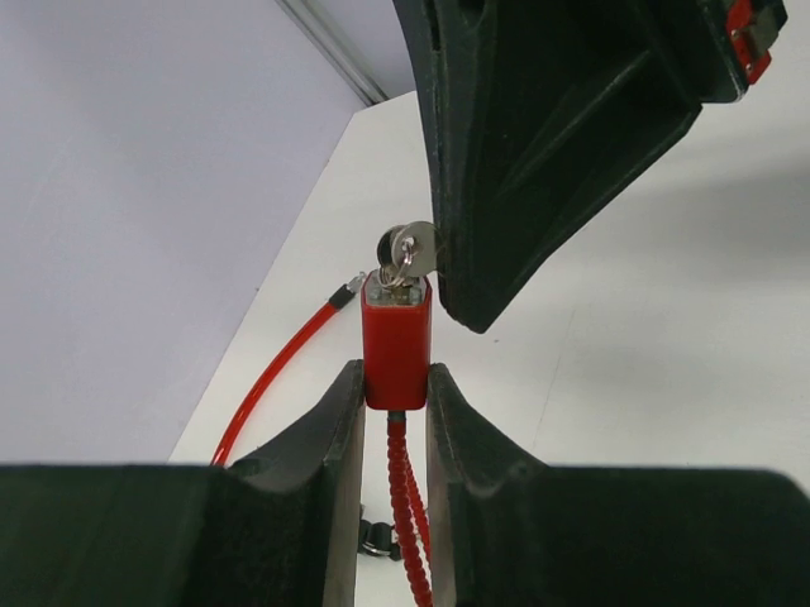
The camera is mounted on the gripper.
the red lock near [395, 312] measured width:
16mm
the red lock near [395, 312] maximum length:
33mm
